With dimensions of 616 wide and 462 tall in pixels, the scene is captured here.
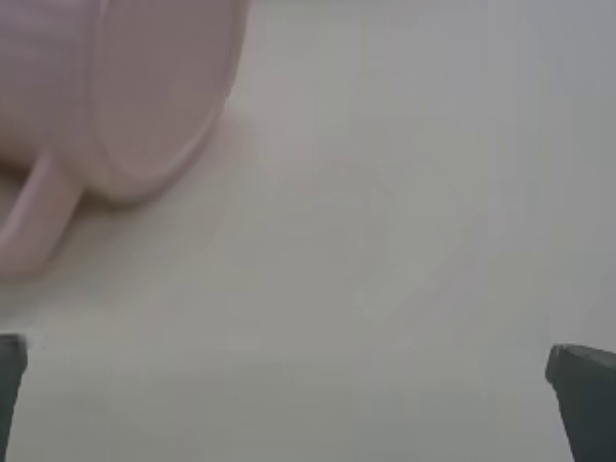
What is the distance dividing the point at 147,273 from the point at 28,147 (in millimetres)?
38

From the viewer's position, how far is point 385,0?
10.32 inches

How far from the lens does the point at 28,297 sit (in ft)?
0.555

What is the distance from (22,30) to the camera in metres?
0.151

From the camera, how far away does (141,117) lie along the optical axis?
0.570ft

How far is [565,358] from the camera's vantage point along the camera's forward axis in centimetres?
9.8

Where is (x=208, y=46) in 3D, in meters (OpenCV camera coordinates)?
(-0.024, -0.043, 0.188)

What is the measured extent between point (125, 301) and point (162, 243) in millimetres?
19

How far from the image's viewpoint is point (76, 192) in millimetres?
175

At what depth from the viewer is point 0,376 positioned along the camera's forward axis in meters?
0.088

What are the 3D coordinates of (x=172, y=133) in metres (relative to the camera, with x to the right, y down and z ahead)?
(-0.032, -0.023, 0.187)

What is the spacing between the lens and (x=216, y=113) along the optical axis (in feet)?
0.661

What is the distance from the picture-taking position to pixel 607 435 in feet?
0.292

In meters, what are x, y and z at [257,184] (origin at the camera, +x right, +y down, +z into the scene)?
(-0.013, -0.011, 0.196)
